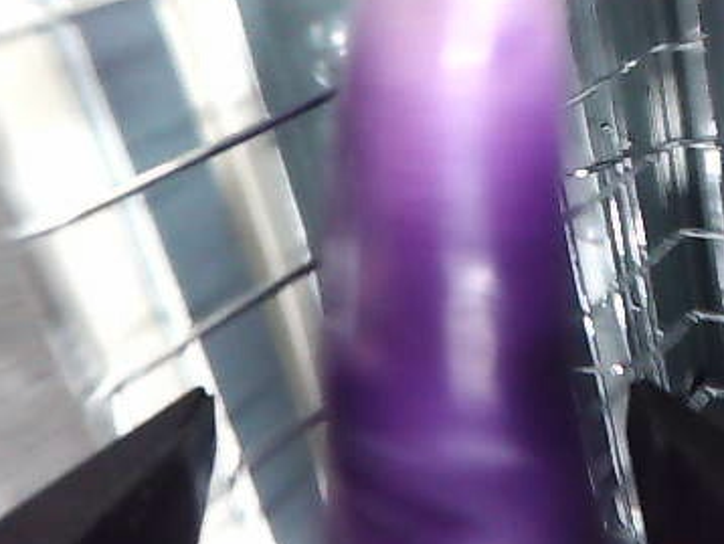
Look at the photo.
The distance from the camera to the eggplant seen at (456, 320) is 10.2 cm.
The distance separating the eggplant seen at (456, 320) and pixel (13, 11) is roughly 11.9 cm.
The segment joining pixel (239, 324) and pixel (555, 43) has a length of 13.5 cm.
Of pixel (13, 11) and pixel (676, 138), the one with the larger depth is pixel (676, 138).
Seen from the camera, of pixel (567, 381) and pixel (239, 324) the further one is pixel (239, 324).
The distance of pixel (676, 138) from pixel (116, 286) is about 18.1 cm.
